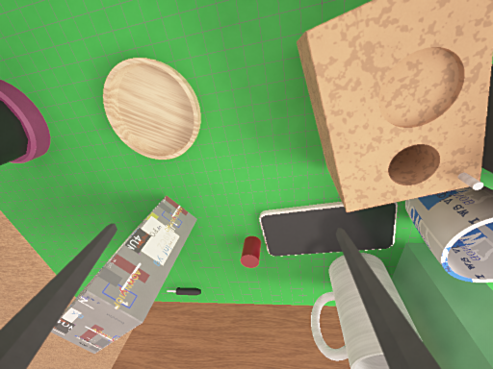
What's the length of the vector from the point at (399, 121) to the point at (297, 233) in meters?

0.17

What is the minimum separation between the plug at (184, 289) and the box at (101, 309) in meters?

0.08

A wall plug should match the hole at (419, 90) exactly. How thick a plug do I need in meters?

0.04

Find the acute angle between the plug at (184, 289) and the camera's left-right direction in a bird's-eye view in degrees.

9

